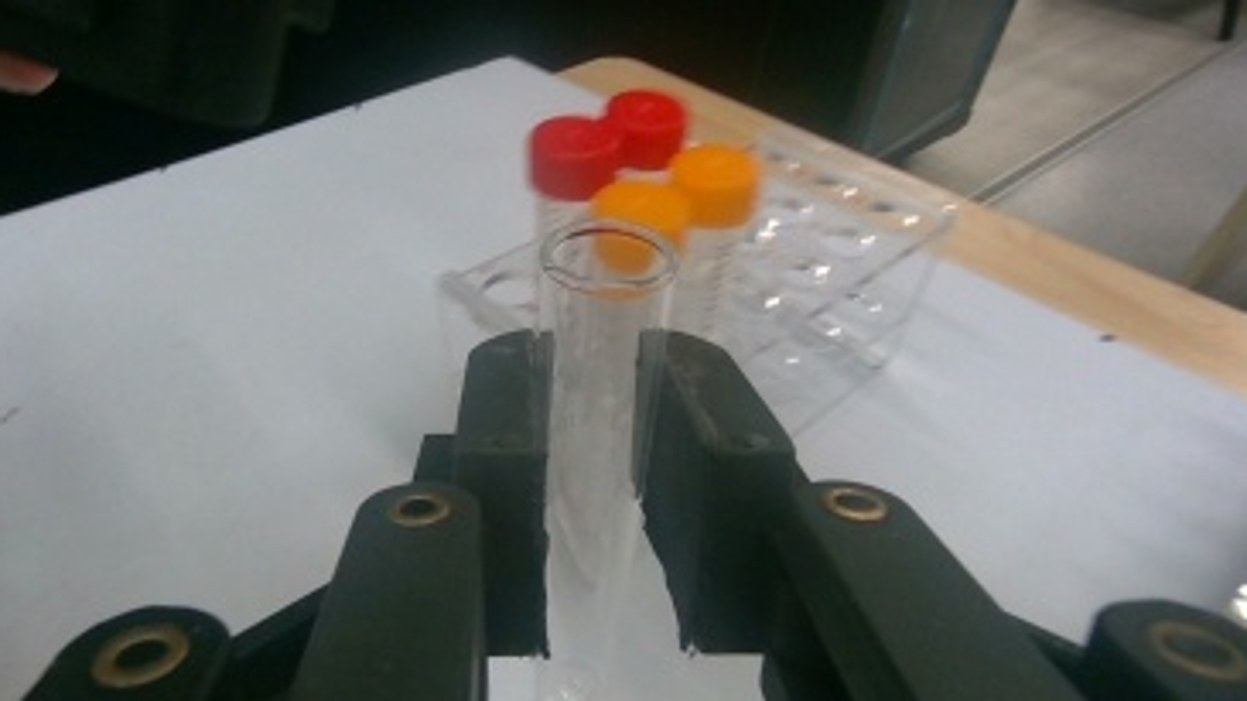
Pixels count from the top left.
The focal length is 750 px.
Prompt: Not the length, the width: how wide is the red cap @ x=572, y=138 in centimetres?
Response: Around 1.9 centimeters

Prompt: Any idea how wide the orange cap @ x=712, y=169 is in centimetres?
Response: Around 1.8 centimeters

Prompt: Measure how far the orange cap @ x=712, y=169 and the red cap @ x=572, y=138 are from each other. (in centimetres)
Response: Around 3.2 centimeters

